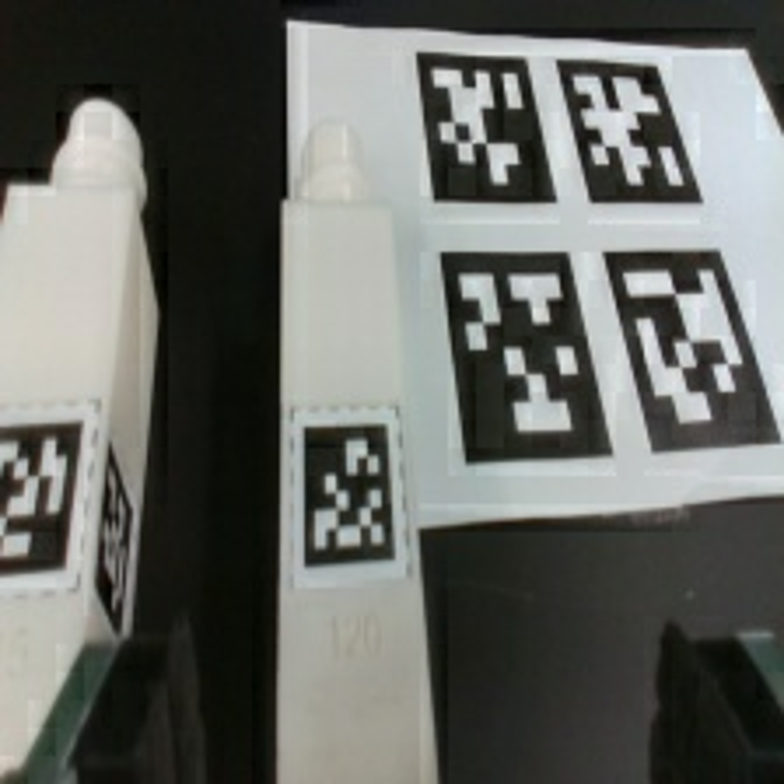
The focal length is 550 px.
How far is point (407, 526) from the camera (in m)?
0.12
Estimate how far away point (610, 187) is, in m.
0.22
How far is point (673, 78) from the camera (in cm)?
24.9
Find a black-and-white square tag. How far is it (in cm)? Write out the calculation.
Position in the image: (484, 134)
Opposite edges: (429, 134), (536, 122)
Size in pixels = √((536 - 429)² + (134 - 122)²) = 108 px
Actual size ≈ 4.6 cm
Distance = focal length × actual size / size in pixels = 550 × 4.6 / 108 = 23.4 cm
